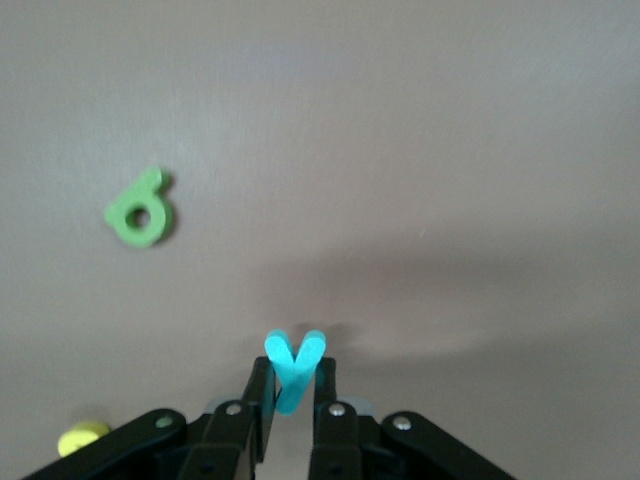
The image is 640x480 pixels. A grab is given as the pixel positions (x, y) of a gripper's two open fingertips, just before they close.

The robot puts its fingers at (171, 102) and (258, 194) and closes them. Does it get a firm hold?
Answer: No

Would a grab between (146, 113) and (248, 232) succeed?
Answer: No

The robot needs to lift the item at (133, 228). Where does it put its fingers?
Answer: [[117, 171], [186, 250]]

